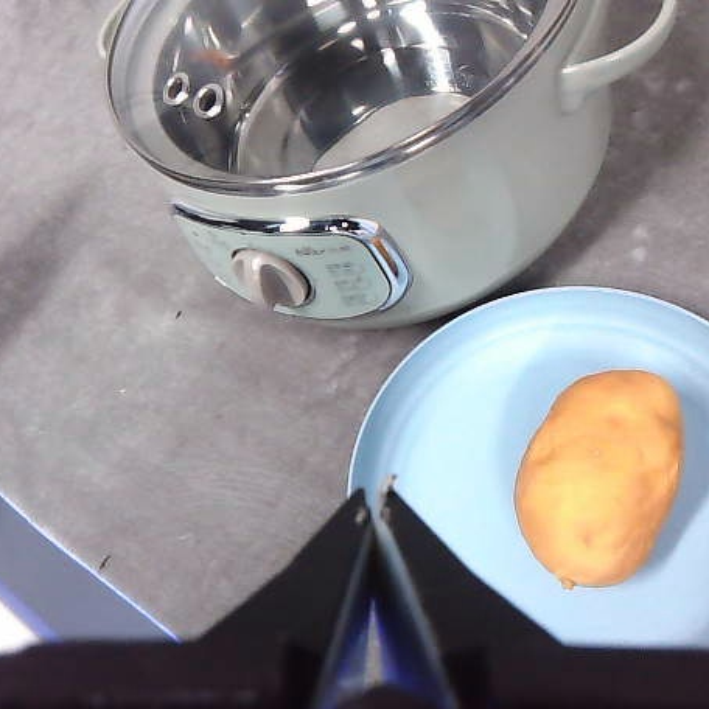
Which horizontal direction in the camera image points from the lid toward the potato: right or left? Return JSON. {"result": "right"}
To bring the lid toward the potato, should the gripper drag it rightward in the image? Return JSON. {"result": "yes"}
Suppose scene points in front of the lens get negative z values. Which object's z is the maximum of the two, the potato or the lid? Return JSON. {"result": "the potato"}
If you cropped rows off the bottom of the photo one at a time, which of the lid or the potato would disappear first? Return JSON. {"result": "the potato"}
